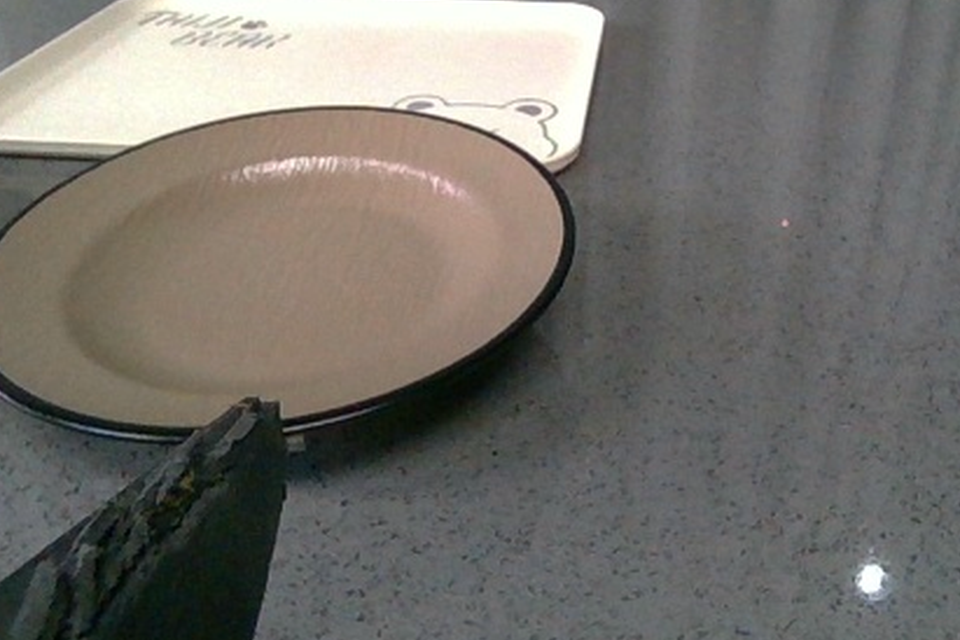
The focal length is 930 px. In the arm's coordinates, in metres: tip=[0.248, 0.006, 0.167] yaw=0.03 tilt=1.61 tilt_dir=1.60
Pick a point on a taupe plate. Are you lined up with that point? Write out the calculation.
Taupe plate: at (323, 260)
Where the gripper would land if it went straight down: below the picture
Error right in the picture ≈ -0.114 m
Error up in the picture ≈ 0.259 m
Picture right, in the arm's axes = (cos(yaw), sin(yaw)) = (cos(0.03), sin(0.03)) = (1.000, 0.030)
Picture up, in the arm's axes = (-sin(yaw), cos(yaw)) = (-0.030, 1.000)
Move = error right * picture right + error up * picture up = -0.114 * (1.000, 0.030) + 0.259 * (-0.030, 1.000) = (-0.122, 0.256) m
New position = tip + move = (0.248, 0.006) + (-0.122, 0.256) = (0.126, 0.262) m
Length of the move = sqrt((-0.122)^2 + 0.256^2) = 0.284 m
Lined up (within 0.02 m)? 0.284 >= 0.02, so no
